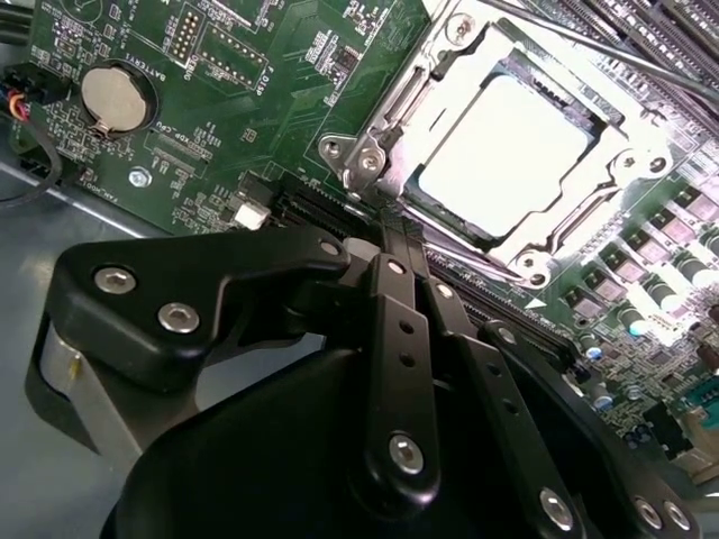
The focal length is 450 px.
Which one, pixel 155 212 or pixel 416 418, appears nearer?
pixel 416 418

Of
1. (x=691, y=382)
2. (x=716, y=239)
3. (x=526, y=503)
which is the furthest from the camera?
(x=691, y=382)

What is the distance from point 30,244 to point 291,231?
9.6cm

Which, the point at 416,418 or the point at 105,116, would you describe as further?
the point at 105,116

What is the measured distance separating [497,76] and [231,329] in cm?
10.1

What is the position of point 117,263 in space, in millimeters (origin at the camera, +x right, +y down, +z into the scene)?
(-41, -1, 76)

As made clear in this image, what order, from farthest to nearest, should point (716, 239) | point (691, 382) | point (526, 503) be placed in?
point (691, 382) → point (716, 239) → point (526, 503)

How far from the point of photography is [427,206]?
0.514 ft

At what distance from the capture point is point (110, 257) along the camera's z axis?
7.6 cm

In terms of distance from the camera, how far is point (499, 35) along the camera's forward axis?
0.407 feet

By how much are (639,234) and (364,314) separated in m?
0.121

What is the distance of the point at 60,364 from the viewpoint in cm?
7.3

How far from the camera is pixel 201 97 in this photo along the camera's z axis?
0.143m

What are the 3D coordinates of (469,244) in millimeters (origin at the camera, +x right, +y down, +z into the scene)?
(40, -8, 161)

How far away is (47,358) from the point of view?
2.93 inches

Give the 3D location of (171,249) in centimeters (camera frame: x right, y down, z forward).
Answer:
(-3.6, -0.3, 8.5)

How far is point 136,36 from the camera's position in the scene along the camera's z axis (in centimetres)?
13.4

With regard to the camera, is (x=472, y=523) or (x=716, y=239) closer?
(x=472, y=523)

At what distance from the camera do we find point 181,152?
15.3 cm

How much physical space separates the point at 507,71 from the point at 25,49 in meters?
0.148

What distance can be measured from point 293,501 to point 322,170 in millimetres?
116

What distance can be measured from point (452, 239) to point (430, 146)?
3.7 centimetres

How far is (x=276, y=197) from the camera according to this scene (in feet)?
0.473
